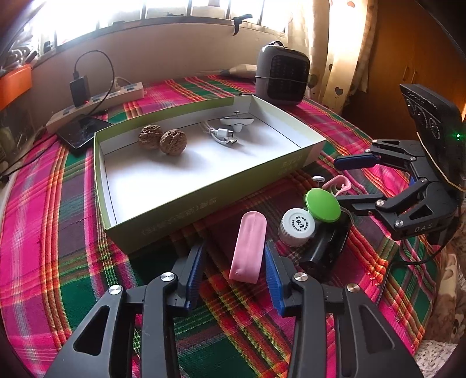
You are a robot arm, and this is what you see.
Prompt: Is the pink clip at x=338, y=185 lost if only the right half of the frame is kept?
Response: no

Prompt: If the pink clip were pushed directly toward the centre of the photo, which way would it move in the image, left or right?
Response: left

